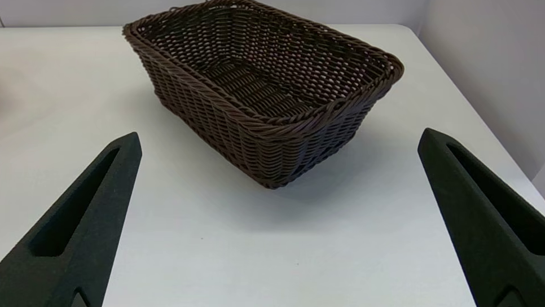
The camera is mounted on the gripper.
> Which lies at the greater depth: the spot at pixel [35, 134] or the spot at pixel [446, 272]?
The spot at pixel [35, 134].
> The spot at pixel [262, 298] — depth?
28.5 cm.
> Less than 30 cm from the camera: is that where the spot at pixel [339, 48] is?
Nope.
> how far away is the spot at pixel [500, 158] from the camera in this shot
42.4 cm.
